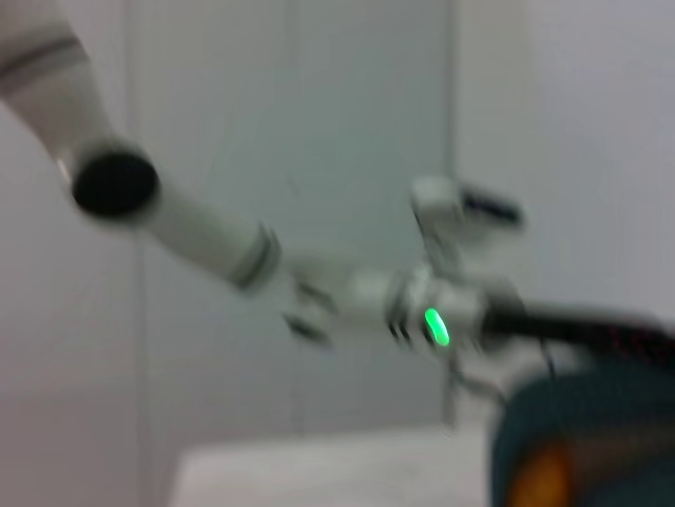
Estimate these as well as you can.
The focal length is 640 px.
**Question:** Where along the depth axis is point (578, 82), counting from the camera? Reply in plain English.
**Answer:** Point (578, 82) sits 0.87 m from the camera.

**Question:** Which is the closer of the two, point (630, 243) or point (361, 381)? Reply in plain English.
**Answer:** Of point (361, 381) and point (630, 243), the one nearer the lens is point (630, 243).

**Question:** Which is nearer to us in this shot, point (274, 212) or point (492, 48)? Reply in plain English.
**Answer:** Between point (274, 212) and point (492, 48), the lens is nearest to point (492, 48).

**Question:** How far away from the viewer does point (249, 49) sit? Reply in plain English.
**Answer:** The depth of point (249, 49) is 1.40 m.

